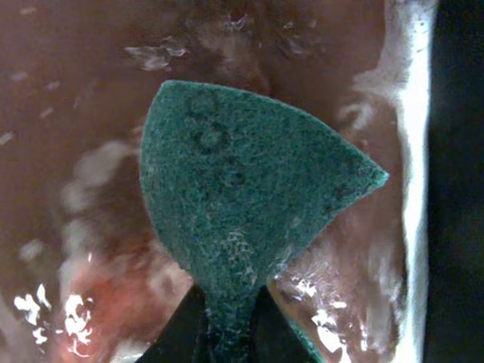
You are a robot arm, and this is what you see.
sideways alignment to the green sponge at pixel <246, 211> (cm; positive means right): +0.5
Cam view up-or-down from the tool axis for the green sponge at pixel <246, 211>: up
